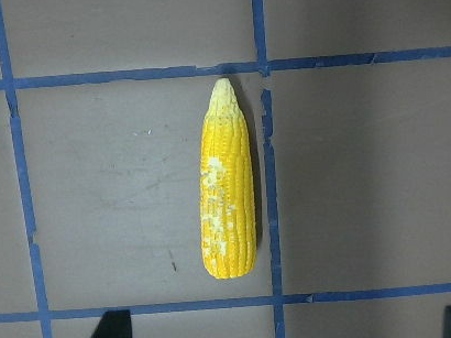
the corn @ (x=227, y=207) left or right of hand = left
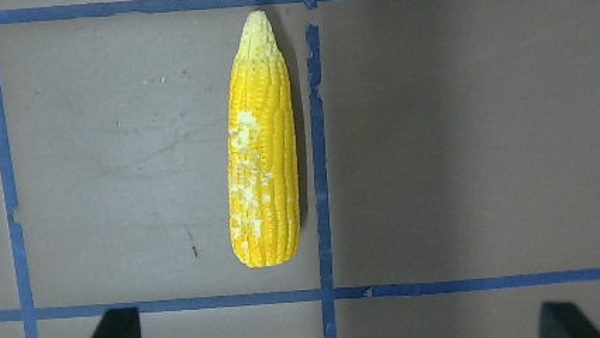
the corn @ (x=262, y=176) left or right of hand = left
